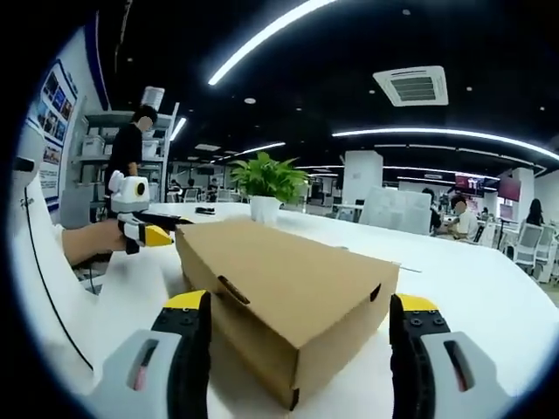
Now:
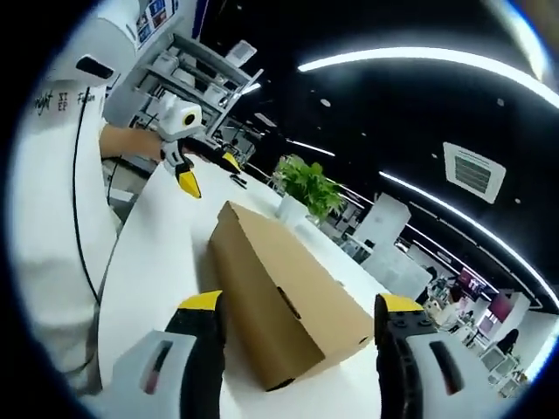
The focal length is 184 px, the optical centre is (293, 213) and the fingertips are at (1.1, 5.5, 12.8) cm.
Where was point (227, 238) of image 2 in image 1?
[192, 267]
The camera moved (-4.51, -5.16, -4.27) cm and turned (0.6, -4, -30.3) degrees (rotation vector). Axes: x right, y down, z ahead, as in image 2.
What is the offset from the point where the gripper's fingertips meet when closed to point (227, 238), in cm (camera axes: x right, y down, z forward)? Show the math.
In image 1: (192, 267)
Lens distortion: too large to triangulate
Depth ≈ 27.5 cm
Right of the camera ≈ -10.4 cm
Down from the camera ≈ 4.0 cm
From the fingertips = (right, down, depth) - fingertips = (-10.4, 4.0, 27.5) - (1.1, 5.5, 12.8) = (-11.5, -1.5, 14.7) cm
Is that point where the fingertips would close? no
